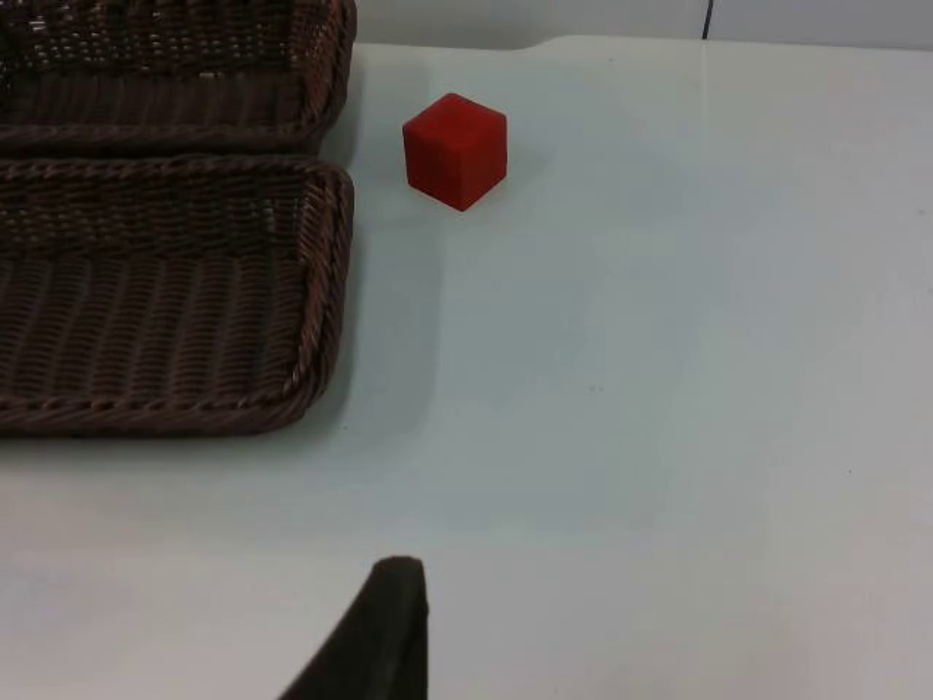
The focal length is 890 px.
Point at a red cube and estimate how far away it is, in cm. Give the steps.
Pixel: (455, 142)
Edge pixels: (403, 129), (505, 172)
Size in the image = √((505 − 403)² + (172 − 129)²) = 111 px
True size ≈ 7.6 cm
Distance from the camera = focal length × true size / size in the image = 890 × 7.6 / 111 = 60.9 cm
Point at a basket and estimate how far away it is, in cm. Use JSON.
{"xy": [172, 285], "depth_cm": 53.7}
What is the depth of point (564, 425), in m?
0.478
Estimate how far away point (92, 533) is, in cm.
44.3
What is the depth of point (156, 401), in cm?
42.0
